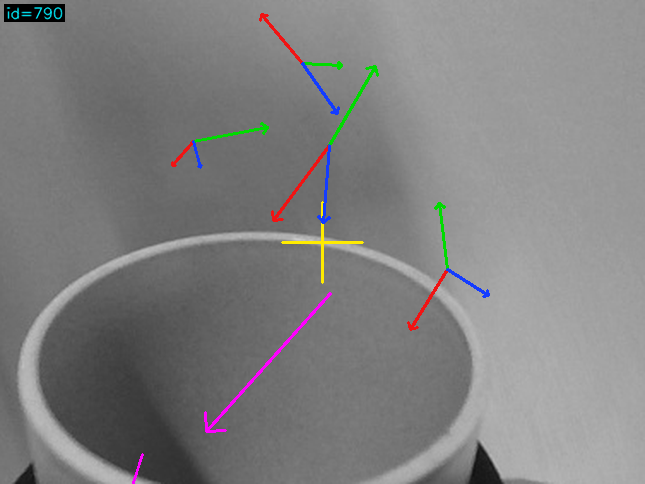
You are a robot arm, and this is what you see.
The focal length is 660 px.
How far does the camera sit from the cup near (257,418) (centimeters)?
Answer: about 15.2 centimetres
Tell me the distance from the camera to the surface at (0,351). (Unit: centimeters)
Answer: about 26.9 centimetres
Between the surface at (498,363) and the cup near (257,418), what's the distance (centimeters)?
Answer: about 12.4 centimetres
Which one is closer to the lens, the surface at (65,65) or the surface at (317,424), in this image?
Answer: the surface at (317,424)
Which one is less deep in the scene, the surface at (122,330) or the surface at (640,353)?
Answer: the surface at (122,330)
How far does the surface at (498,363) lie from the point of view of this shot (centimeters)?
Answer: about 24.7 centimetres
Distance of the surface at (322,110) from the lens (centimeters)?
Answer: about 25.1 centimetres
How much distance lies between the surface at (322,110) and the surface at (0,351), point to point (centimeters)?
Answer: about 16.3 centimetres
